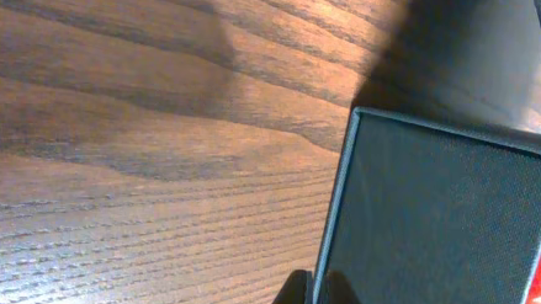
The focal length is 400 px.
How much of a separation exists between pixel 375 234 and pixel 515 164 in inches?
2.46

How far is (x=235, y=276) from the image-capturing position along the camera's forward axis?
149 mm

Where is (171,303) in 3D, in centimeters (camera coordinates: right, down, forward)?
(-3.2, 4.9, 13.5)

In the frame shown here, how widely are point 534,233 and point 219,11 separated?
0.115 metres

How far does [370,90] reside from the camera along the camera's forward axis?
0.551ft

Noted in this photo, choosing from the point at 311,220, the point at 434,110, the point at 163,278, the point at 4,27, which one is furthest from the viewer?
the point at 434,110

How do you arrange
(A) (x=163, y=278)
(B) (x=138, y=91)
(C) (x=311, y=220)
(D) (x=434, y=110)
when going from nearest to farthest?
(B) (x=138, y=91) < (A) (x=163, y=278) < (C) (x=311, y=220) < (D) (x=434, y=110)

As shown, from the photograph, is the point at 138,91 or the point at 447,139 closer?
the point at 138,91

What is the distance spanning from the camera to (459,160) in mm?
131

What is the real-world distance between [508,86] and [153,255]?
0.251m

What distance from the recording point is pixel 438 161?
0.453 feet

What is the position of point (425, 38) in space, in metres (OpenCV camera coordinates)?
(0.074, -0.054, 0.183)

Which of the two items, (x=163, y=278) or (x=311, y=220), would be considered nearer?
(x=163, y=278)

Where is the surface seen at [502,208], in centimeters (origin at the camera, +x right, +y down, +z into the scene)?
(7.4, 1.8, 12.0)

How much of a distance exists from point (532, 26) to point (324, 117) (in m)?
0.207

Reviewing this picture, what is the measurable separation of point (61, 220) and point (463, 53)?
20.2 centimetres

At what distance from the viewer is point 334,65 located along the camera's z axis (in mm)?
151

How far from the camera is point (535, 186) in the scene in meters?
0.112

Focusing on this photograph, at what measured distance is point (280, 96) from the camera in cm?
13.9

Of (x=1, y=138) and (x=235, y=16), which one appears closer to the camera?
(x=1, y=138)

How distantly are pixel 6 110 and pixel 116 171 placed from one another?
2.8cm

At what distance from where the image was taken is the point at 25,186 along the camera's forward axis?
0.327ft

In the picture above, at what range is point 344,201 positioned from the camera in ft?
0.567
